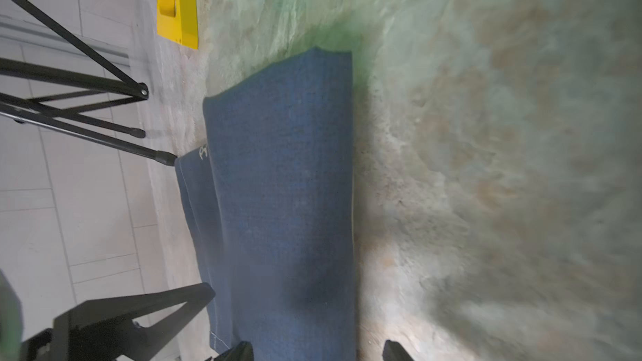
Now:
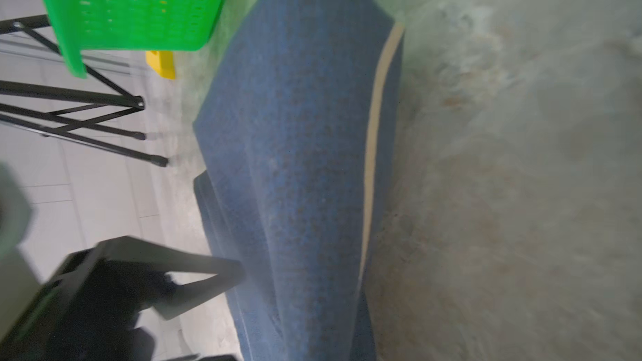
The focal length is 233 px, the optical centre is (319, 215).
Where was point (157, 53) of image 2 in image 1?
[177, 13]
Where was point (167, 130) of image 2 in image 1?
[178, 120]
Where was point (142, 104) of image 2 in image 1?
[145, 93]
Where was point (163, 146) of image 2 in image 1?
[170, 142]
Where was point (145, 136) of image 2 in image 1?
[145, 134]
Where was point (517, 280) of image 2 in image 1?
out of view
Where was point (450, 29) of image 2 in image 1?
out of view
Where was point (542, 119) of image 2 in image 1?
out of view
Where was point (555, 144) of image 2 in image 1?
out of view
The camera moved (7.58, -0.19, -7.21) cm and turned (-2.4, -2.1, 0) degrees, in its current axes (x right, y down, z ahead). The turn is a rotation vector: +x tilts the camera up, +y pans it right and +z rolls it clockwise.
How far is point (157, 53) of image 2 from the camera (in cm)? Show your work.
Same point in image 1: (177, 13)
Lens distortion: small, but non-square pixels can throw off triangulation
Depth by eye ≈ 30.0 cm
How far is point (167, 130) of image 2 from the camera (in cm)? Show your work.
Same point in image 1: (178, 120)
Lens distortion: small
Corrected for the turn = (178, 120) rotated by (2.4, 2.1, 0) degrees = (187, 111)
Shift in x = 187 - 167 = 20 px
Pixels from centre = 187 - 319 = -132 px
Depth = (focal length · move right - pixels from centre · move ahead) / shift = (233 · 7.58 - (-132) · (-7.21)) / 20 = (1766.14 - 951.72) / 20 = 814.42 / 20 = 40.7 cm
